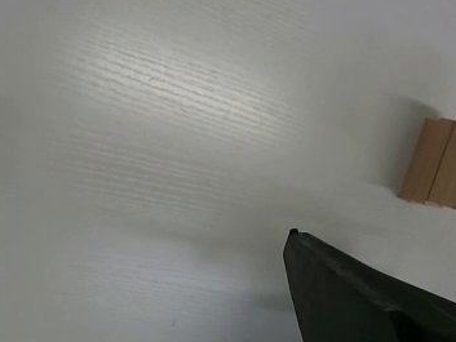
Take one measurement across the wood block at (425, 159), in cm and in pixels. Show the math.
Actual size ≈ 7.4 cm
Endpoints: (411, 200), (440, 119)
Apparent size = √((440 - 411)² + (200 - 119)²) = 86 px
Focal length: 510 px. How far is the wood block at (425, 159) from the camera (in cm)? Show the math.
Depth = focal length × actual size / apparent size = 510 × 7.4 / 86 = 43.9 cm
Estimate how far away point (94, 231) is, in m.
0.360
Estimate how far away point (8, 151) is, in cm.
32.4
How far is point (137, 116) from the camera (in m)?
0.348
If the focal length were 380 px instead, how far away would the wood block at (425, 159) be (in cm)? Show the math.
Depth = focal length × actual size / apparent size = 380 × 7.4 / 86 = 32.7 cm
